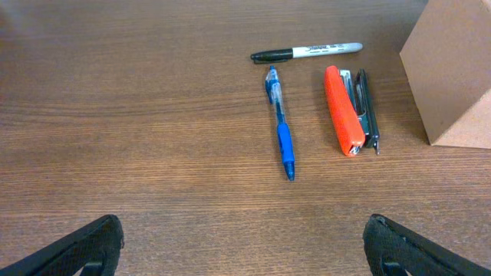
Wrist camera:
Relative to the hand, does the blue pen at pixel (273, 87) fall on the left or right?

right

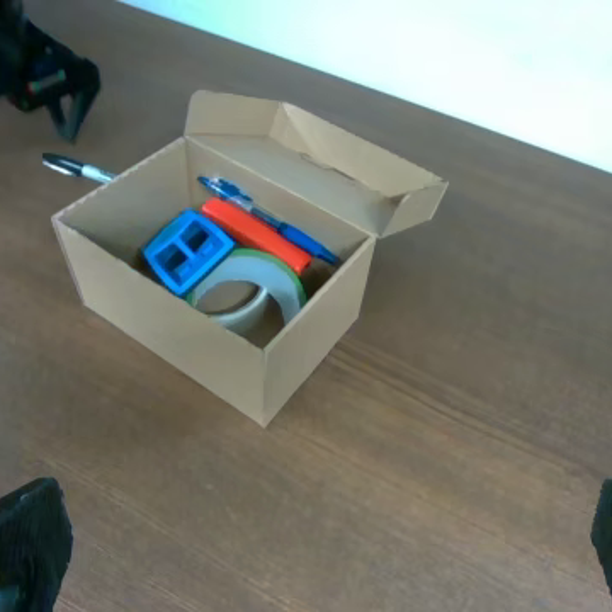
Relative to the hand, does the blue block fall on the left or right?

left

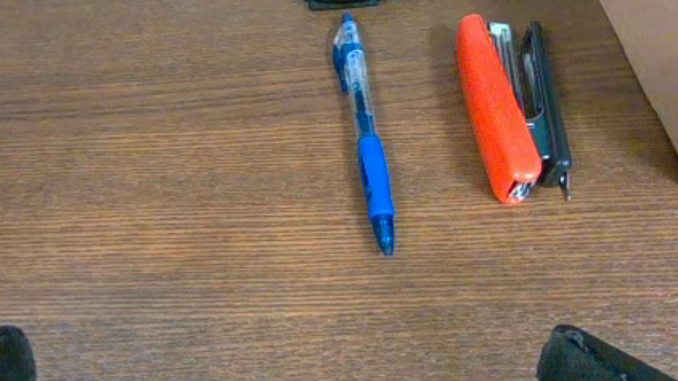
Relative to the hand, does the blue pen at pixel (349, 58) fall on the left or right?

right

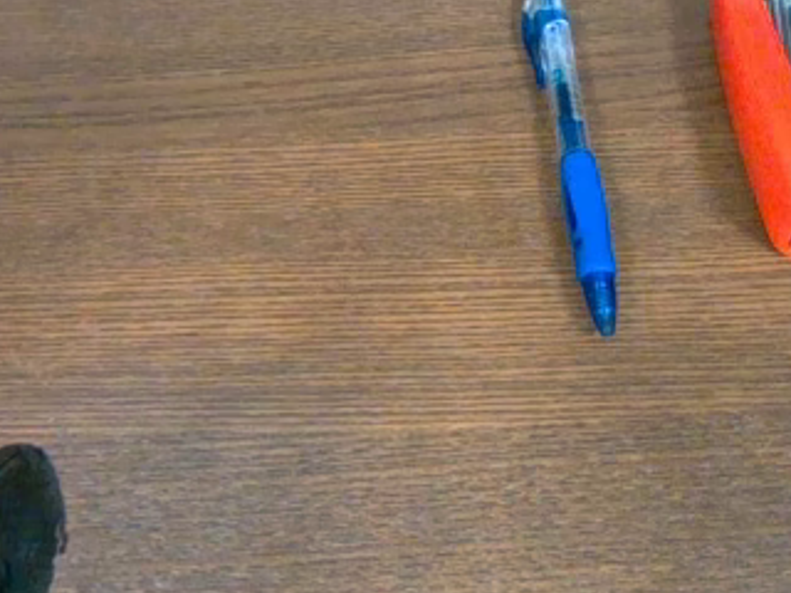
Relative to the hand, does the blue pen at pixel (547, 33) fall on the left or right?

right

